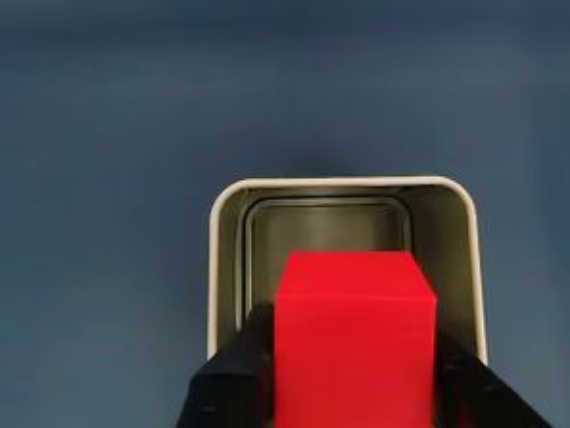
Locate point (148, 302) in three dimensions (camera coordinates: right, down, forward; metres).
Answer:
(-0.060, 0.038, 0.225)

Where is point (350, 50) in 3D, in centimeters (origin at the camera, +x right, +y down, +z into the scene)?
(3.0, -7.4, 20.5)

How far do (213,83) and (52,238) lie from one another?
9.9 cm

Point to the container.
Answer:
(338, 189)

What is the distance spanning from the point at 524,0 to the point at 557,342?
0.522ft

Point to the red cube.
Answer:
[356, 352]

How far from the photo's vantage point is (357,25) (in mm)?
203

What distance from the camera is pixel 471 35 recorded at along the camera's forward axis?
0.20 metres

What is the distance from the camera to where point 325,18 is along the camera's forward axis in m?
0.20

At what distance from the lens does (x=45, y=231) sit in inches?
8.75

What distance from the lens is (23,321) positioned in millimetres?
228

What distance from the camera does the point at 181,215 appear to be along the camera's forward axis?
219 millimetres

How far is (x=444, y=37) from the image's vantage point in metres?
0.20

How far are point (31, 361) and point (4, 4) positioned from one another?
0.16 meters

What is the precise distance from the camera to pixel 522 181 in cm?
21.0

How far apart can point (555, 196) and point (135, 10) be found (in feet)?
0.69
